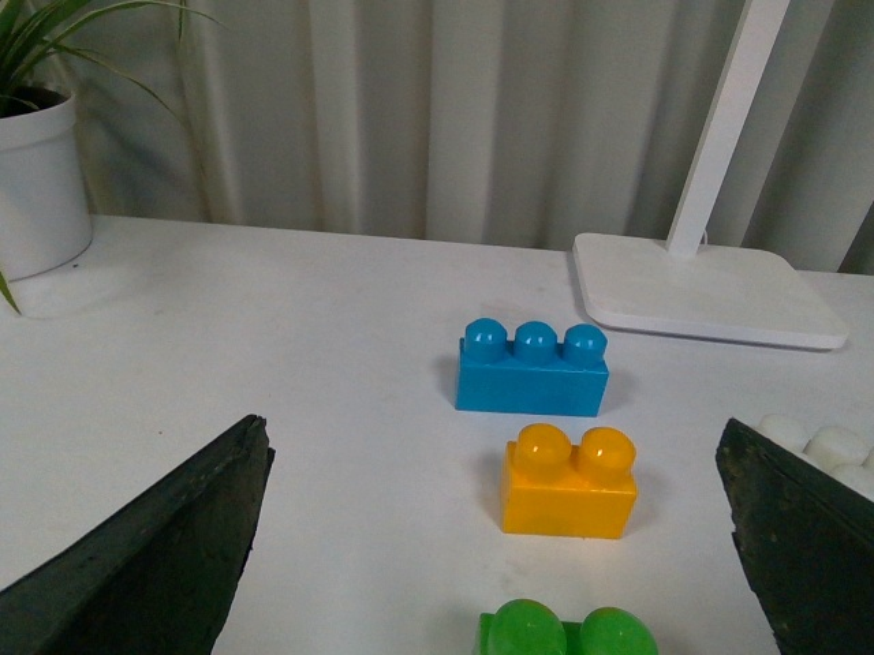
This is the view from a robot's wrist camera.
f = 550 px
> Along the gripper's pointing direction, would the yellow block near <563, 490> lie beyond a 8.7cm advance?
Yes
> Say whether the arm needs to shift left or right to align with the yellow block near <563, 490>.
Right
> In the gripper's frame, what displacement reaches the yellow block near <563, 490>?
5.4cm right, then 13.9cm down, then 12.0cm forward
